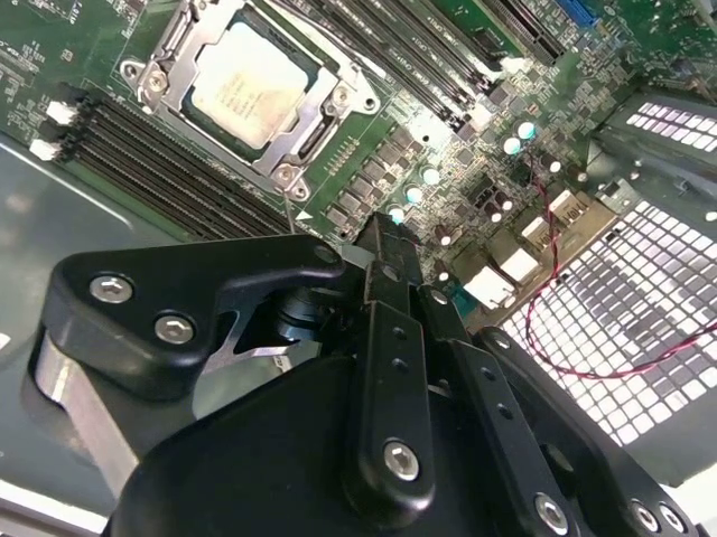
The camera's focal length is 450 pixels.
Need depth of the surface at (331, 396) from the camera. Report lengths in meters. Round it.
0.08 meters
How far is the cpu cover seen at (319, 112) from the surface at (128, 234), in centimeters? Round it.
11 centimeters
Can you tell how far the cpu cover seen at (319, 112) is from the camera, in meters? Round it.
0.20 meters
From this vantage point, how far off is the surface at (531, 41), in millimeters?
191 millimeters
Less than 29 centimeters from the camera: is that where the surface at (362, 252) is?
yes
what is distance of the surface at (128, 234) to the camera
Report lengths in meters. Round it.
0.22 meters
